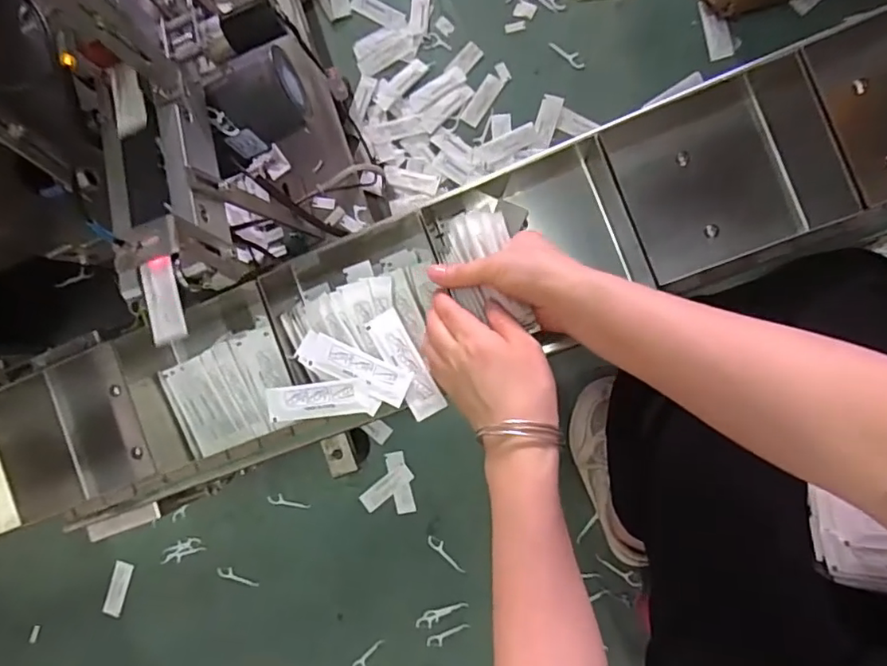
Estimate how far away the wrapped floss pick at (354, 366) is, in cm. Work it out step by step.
Edges: (300, 344), (407, 392)
Real size ≈ 9.9 cm
Size in the image = √((407 − 300)² + (392 − 344)²) = 117 px
Focal length ≈ 560 px
Distance = focal length × real size ÷ size in the image = 560 × 9.9 ÷ 117 = 47.4 cm
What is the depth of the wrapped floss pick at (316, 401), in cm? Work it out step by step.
Edges: (268, 409), (381, 401)
Real size ≈ 9.6 cm
Size in the image = √((381 − 268)² + (409 − 401)²) = 113 px
Distance = focal length × real size ÷ size in the image = 560 × 9.6 ÷ 113 = 47.6 cm
